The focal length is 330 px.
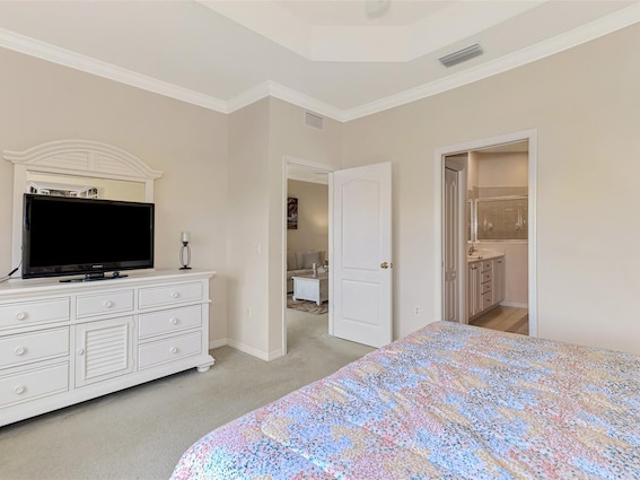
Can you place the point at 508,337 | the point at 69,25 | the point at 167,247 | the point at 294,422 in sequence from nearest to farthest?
the point at 294,422 → the point at 508,337 → the point at 69,25 → the point at 167,247

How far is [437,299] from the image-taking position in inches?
132

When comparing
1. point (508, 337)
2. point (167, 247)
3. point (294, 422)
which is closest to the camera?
point (294, 422)

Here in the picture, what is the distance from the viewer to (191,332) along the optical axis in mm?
3043

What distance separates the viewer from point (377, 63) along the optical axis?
2940 mm

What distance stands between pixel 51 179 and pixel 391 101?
10.8 ft

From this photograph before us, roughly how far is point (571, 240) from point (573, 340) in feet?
2.57

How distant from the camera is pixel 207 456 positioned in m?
0.91

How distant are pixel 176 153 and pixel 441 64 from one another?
273 cm

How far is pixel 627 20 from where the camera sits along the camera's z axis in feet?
7.44

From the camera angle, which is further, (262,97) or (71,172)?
(262,97)

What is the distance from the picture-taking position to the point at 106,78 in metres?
3.01

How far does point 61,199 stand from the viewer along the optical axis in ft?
8.42

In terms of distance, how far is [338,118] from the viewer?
407cm

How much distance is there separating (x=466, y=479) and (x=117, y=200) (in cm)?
318

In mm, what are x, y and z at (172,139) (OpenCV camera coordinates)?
(-1530, -1041, 3433)

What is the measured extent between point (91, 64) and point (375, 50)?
2.48 meters

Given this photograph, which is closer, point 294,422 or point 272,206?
point 294,422

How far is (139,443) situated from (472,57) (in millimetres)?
3779

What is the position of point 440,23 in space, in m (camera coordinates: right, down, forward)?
(0.98, -1.76, 2.65)

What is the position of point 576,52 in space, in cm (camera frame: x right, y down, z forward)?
(199, -145, 250)

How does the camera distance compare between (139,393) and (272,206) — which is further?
(272,206)

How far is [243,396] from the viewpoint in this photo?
260cm
